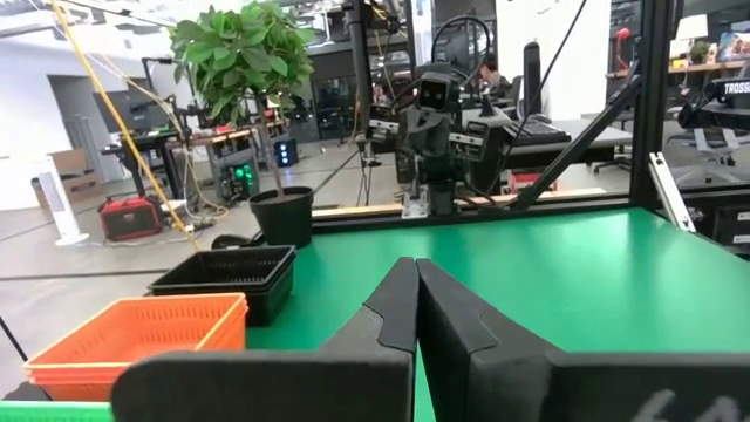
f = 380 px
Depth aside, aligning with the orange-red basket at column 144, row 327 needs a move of 27.0 cm to the left and 20.6 cm down.
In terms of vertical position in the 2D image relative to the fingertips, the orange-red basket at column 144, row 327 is further down.
